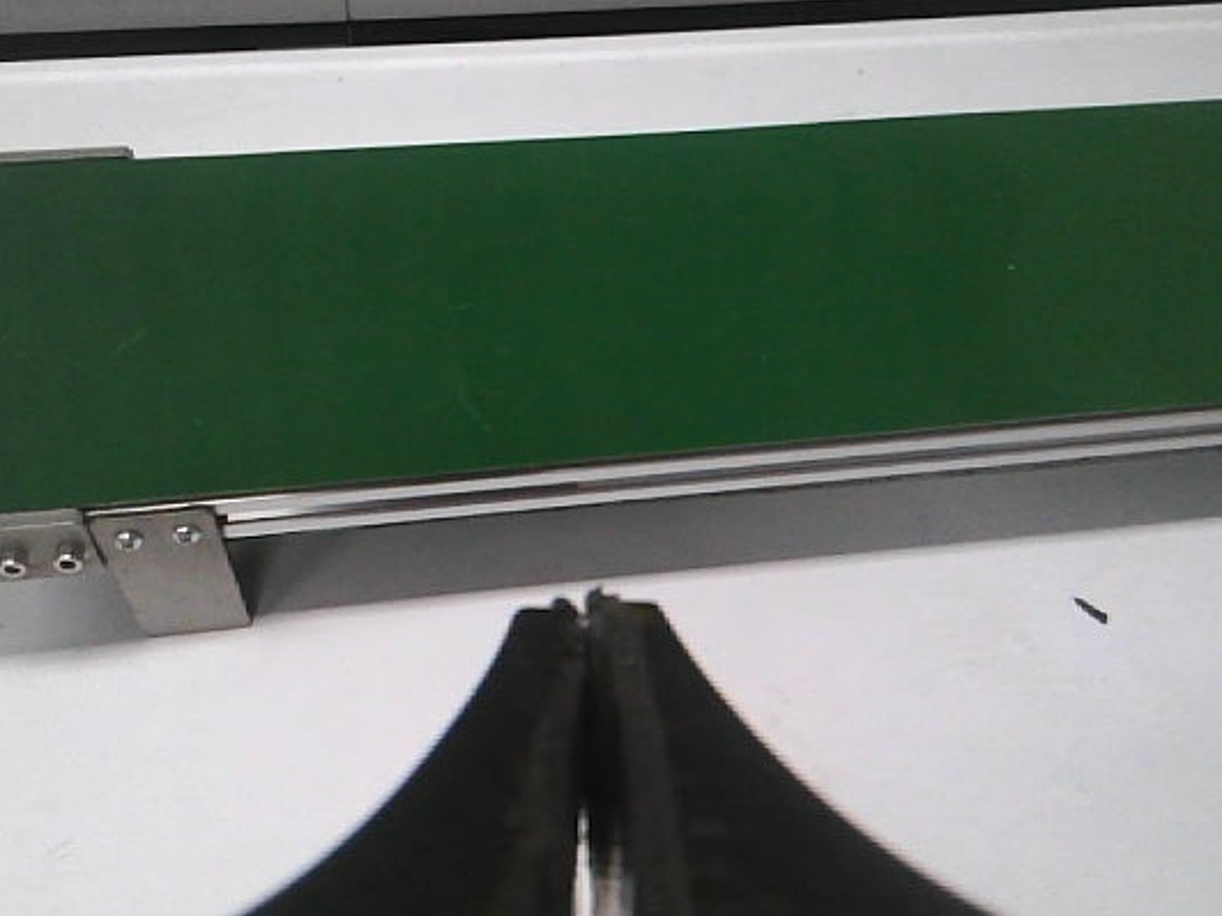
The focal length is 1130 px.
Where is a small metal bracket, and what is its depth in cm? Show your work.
Pixel: (166, 558)
Edge pixels: (119, 586), (224, 551)
Span in the image = √((224 − 119)² + (586 − 551)²) = 111 px
Real span ≈ 3.5 cm
Distance from the camera = focal length × real span ÷ span in the image = 1130 × 3.5 ÷ 111 = 35.6 cm
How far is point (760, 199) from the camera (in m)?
0.413
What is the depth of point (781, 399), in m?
0.355
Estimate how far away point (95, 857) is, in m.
0.328
